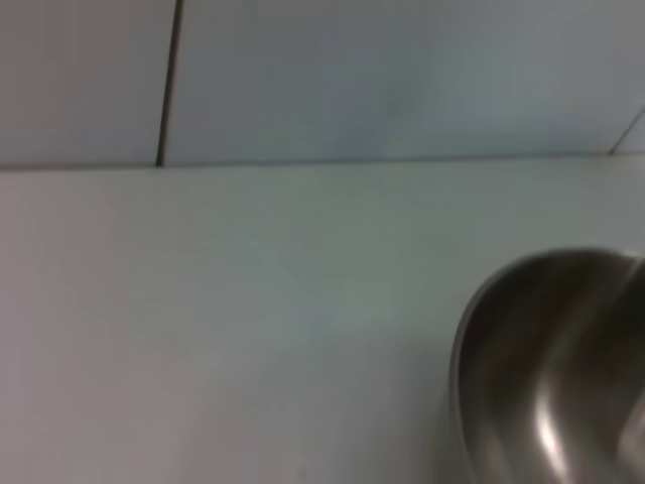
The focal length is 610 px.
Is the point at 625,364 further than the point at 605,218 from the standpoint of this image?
No

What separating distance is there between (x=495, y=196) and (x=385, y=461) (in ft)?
0.793

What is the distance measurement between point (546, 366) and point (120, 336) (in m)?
0.208

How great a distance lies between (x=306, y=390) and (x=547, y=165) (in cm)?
31.7

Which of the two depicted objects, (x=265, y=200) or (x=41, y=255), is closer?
(x=41, y=255)

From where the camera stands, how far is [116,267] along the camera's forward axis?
312mm

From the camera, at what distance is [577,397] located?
0.312 metres

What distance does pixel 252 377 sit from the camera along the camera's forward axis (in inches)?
11.37

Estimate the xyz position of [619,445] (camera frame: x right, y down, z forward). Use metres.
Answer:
(0.150, 0.099, 0.306)

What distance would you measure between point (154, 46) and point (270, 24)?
0.062 meters

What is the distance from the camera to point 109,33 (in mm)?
299

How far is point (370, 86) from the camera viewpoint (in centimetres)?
38.4

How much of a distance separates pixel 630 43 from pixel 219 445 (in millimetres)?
396

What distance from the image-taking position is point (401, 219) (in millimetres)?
403

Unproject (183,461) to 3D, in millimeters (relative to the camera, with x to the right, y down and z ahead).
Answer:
(-54, 89, 253)

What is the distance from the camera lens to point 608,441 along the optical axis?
0.307 metres

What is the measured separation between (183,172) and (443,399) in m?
0.201

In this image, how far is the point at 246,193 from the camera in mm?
379

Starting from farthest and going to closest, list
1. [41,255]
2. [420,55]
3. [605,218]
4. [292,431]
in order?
[605,218], [420,55], [41,255], [292,431]

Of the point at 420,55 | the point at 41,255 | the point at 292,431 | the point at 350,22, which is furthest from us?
the point at 420,55

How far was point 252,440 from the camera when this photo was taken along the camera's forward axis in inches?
10.52

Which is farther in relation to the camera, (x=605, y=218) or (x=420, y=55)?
(x=605, y=218)

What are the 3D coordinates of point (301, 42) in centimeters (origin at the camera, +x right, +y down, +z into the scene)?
(-0.8, -11.2, 34.3)
